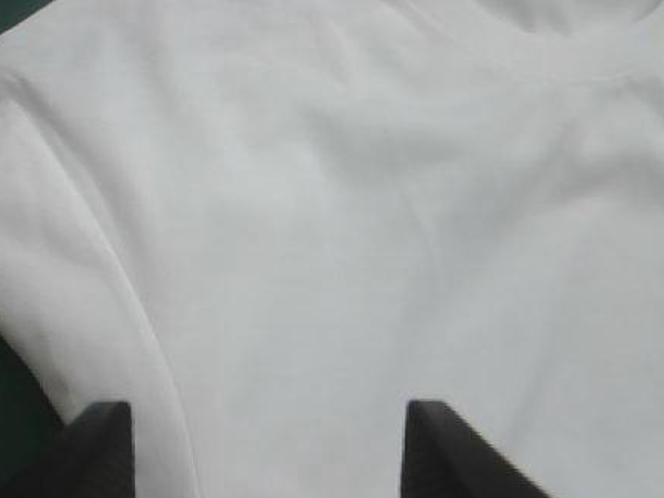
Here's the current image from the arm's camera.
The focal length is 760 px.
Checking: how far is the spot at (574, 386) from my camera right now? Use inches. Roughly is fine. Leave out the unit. 12
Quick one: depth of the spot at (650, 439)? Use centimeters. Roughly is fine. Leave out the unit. 30
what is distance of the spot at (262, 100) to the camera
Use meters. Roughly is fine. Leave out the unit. 0.28
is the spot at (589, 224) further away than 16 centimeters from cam Yes.
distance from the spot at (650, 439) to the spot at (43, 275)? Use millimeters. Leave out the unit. 227
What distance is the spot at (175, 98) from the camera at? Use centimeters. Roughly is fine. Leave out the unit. 27
